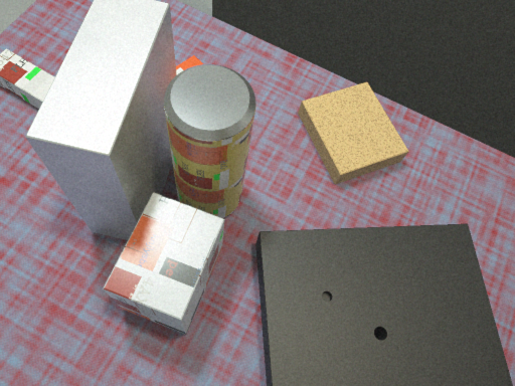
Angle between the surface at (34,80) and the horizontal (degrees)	0
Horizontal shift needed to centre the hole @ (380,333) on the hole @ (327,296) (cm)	4
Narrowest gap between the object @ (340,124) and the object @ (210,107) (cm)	8
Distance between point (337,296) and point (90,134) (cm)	20
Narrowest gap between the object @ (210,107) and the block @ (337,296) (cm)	3
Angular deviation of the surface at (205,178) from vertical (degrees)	0
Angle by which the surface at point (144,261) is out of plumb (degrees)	90
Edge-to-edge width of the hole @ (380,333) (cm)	1
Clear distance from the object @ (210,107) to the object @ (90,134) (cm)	1
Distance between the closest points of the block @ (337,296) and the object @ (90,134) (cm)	8
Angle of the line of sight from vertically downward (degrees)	25
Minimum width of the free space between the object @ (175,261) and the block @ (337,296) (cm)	3
